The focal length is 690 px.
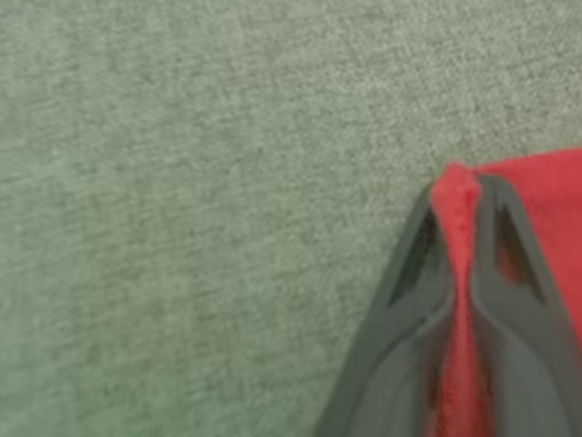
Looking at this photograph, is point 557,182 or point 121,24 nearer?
point 557,182

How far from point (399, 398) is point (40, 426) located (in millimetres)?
49

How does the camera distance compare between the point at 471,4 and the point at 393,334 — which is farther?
the point at 471,4

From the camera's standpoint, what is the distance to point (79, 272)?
0.10 meters

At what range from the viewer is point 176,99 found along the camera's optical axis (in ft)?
0.36

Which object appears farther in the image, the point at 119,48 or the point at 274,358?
the point at 119,48

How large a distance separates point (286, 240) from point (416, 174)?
2.1 centimetres

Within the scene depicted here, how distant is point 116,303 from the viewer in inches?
3.92

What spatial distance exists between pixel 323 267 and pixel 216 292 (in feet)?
0.05

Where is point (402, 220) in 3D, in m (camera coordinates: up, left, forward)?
(0.000, -0.016, 0.097)

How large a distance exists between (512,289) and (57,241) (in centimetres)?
6.3

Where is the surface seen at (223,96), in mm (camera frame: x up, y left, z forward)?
(19, 10, 108)

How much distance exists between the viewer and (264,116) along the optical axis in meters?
0.11

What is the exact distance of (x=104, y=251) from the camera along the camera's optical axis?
0.10m

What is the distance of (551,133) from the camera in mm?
98

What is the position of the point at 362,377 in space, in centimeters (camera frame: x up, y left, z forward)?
(-1.7, -0.8, 7.4)

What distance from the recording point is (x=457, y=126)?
100mm

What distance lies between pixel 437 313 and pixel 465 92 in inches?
1.56

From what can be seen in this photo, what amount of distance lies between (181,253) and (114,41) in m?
0.04

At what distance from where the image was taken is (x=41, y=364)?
0.10 m

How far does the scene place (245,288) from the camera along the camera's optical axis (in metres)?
0.10
